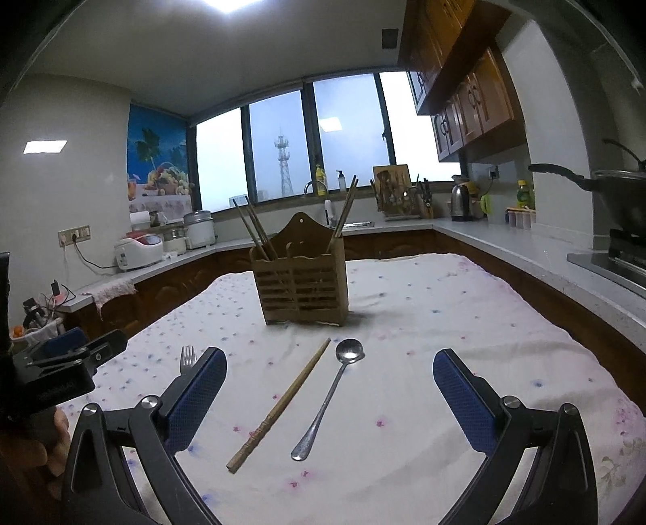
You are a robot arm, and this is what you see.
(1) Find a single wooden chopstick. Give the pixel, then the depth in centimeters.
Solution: column 283, row 406, 23cm
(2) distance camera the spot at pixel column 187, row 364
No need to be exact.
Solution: 30cm.
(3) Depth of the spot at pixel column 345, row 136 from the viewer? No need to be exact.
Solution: 197cm.
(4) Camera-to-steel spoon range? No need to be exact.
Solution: 23cm.
